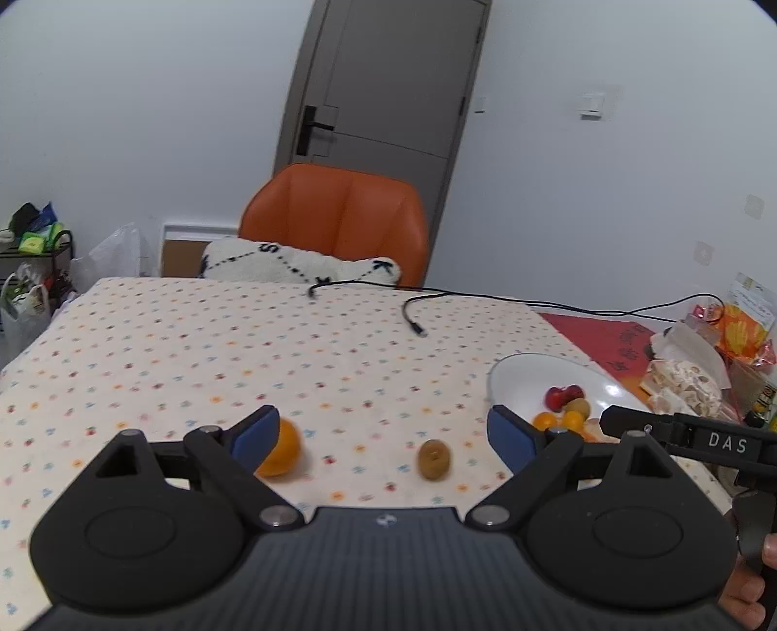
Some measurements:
Quick one: depth of the wrapped packet? [centimeters] Roughly is fine. Format: JSON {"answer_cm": 37}
Out of the kiwi and the plate, which is closer in? Format: JSON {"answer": "kiwi"}
narrower than 4 cm, the kiwi? Format: JSON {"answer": true}
The orange chair is how far from the camera? [centimeters] Roughly is fine. Format: JSON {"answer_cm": 91}
